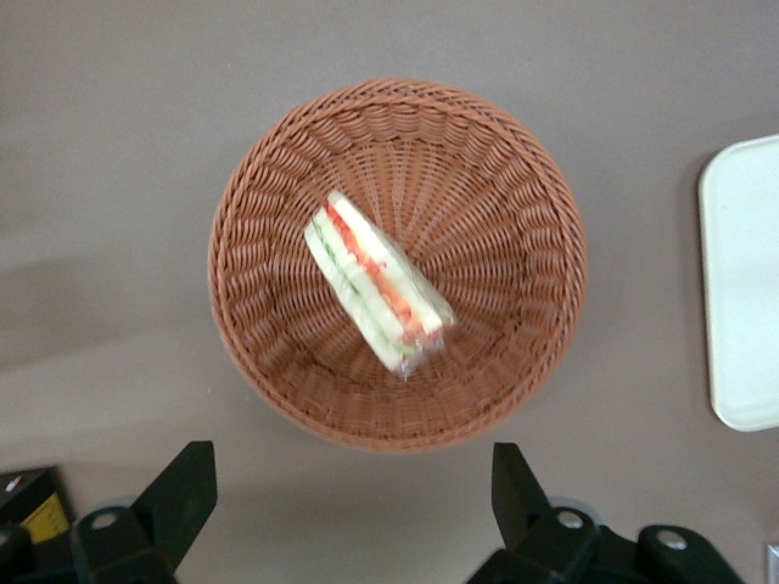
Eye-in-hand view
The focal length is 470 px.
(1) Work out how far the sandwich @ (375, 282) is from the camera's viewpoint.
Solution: 32.1 centimeters
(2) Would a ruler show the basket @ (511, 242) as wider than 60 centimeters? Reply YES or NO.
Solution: NO
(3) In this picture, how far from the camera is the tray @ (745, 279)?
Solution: 41.8 centimeters
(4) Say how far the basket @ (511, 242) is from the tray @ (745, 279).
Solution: 21.7 centimeters
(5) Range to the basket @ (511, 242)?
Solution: 40.0 centimeters
